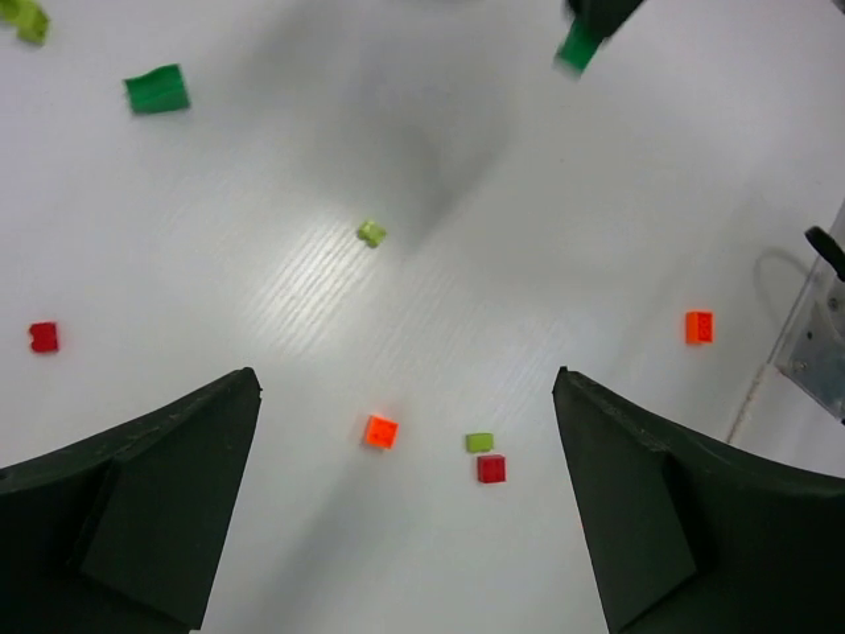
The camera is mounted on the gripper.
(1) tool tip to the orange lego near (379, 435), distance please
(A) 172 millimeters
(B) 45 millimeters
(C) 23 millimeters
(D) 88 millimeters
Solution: (A)
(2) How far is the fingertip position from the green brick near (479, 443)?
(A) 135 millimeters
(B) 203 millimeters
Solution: (B)
